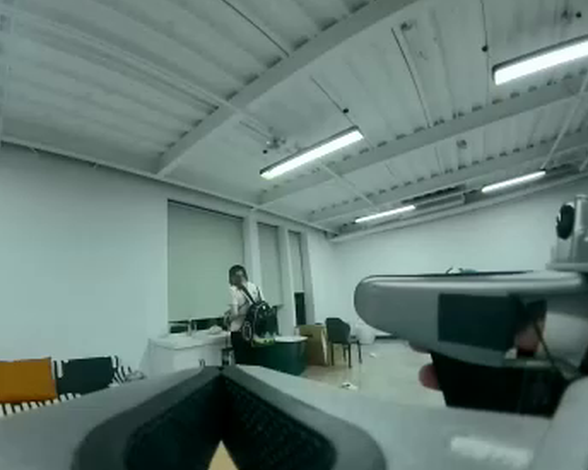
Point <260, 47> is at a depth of 1.61 metres.
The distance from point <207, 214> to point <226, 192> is 0.44 metres.
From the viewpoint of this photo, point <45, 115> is 1.47 metres away.
